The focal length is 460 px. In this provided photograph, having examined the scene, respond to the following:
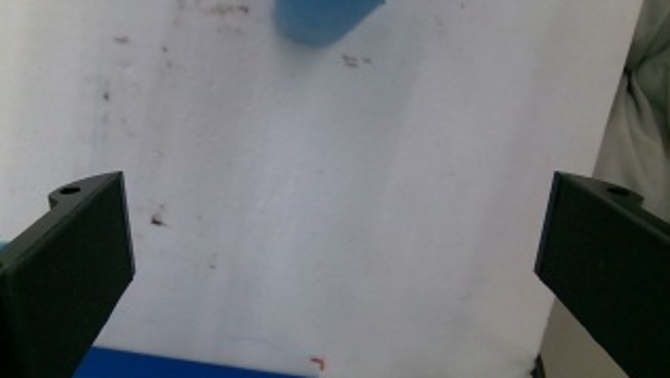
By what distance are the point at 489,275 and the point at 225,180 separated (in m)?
0.176

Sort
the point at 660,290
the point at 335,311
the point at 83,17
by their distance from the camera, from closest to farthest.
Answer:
the point at 660,290
the point at 83,17
the point at 335,311

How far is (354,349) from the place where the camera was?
11.69 inches

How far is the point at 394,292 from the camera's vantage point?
0.962 ft

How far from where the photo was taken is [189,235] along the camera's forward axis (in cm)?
26.5

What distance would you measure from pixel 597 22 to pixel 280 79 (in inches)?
7.38

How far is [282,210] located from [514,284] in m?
0.157

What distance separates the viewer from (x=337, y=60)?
25.9cm

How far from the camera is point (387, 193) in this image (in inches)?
11.00

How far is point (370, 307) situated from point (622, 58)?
0.696 ft

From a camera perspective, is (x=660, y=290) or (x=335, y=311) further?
(x=335, y=311)

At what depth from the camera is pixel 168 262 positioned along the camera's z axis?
10.50 inches

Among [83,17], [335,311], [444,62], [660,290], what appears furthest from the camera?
[335,311]

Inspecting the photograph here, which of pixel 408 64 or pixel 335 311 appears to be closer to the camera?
pixel 408 64

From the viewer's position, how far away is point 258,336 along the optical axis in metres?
0.285

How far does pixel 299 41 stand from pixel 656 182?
34.9 cm

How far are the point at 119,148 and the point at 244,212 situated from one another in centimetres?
7.9

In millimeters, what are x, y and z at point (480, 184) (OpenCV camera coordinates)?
(88, -3, 287)

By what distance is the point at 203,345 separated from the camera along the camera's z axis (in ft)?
0.921

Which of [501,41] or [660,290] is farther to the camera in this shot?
[501,41]

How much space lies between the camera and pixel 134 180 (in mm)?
254

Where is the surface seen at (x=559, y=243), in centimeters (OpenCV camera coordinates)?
(4.7, 1.1, 10.1)

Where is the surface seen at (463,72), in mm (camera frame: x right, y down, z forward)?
(74, -67, 272)
